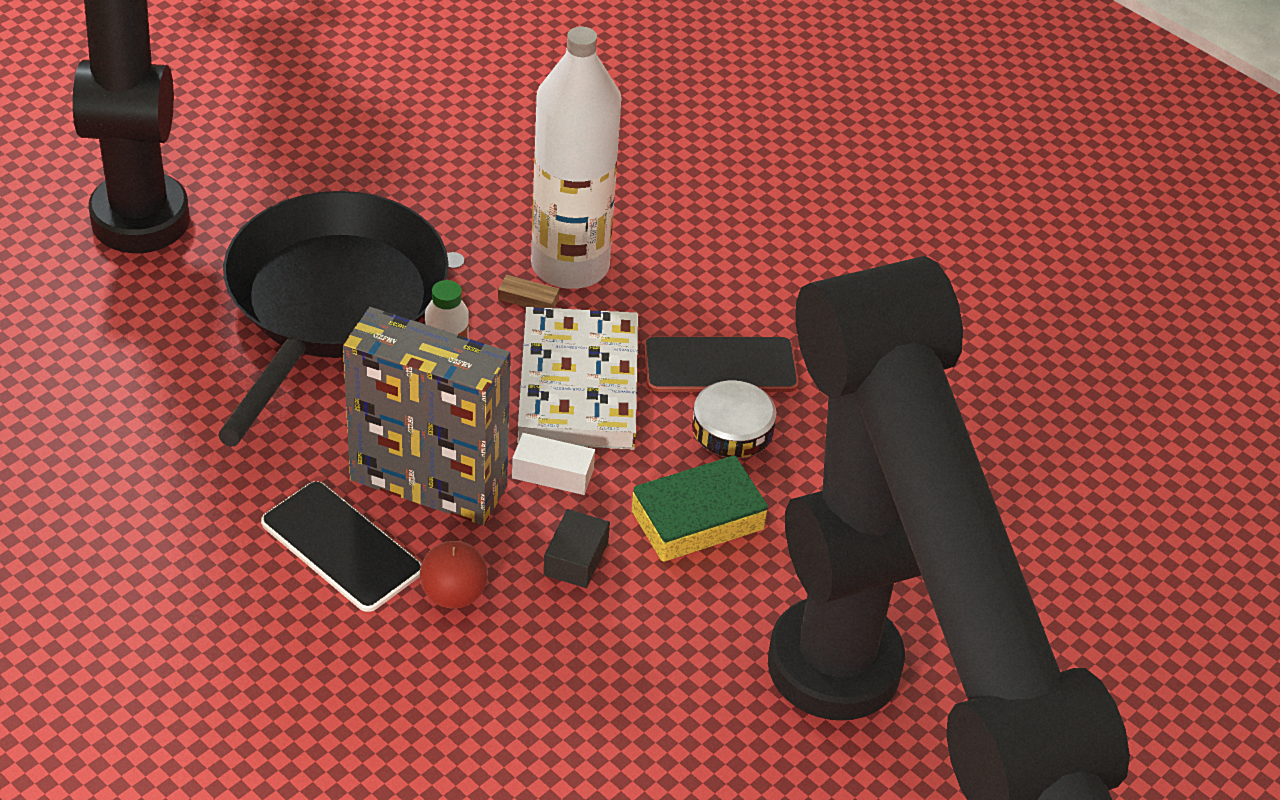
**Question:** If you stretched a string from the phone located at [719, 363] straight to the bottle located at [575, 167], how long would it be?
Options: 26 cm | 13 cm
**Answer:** 26 cm

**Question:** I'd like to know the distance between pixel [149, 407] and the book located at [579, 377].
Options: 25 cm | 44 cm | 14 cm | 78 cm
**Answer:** 44 cm

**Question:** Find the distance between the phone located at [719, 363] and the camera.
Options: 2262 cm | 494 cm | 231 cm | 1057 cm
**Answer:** 231 cm

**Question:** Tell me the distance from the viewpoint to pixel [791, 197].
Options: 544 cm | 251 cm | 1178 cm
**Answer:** 251 cm

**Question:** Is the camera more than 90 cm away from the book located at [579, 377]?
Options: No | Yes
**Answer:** Yes

